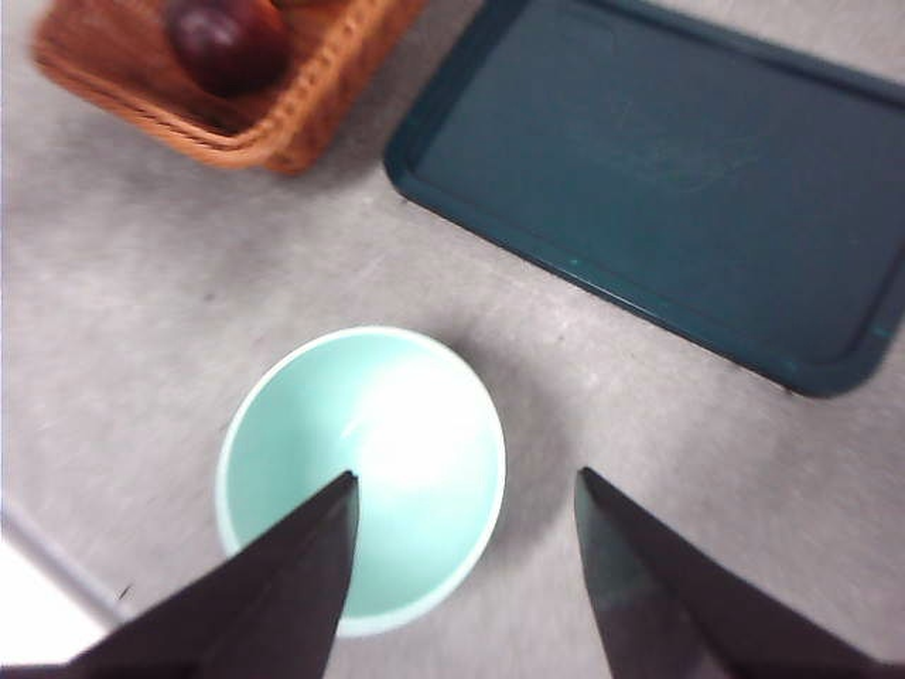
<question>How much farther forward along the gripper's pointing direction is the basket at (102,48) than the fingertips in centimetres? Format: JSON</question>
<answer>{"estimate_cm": 32.1}</answer>
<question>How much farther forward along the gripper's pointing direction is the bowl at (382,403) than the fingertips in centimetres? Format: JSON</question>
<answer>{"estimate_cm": 17.9}</answer>
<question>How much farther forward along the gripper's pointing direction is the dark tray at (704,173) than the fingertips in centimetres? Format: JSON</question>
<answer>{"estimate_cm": 22.6}</answer>
